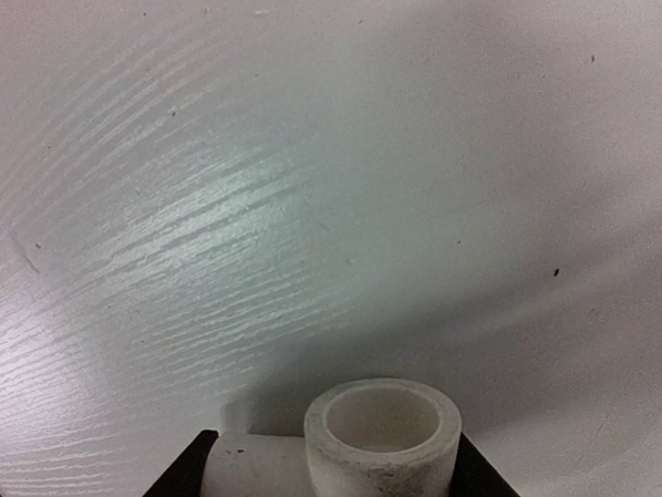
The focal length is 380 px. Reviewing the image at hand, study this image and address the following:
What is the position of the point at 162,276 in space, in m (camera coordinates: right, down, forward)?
(-0.043, 0.007, 0.092)

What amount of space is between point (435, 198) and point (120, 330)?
92mm

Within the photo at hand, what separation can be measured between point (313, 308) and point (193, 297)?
0.102 feet

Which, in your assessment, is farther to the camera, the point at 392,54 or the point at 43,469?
the point at 43,469

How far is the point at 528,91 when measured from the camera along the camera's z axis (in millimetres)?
78

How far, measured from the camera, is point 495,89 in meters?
0.078

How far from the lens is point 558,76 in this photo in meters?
0.076

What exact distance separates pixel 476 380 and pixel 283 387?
0.175ft

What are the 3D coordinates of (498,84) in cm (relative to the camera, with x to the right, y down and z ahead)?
(3.9, -3.8, 7.8)

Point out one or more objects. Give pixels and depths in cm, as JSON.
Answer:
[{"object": "short white elbow fitting", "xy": [383, 433], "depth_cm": 8.7}]

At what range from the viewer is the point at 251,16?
75 millimetres

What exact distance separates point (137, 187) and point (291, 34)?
52 mm

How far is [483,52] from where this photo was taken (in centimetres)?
7.6

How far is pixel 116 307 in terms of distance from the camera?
0.094 m

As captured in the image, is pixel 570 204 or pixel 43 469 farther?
pixel 43 469

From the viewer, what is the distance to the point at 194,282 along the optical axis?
0.301 feet

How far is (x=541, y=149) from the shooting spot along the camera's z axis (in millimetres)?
81
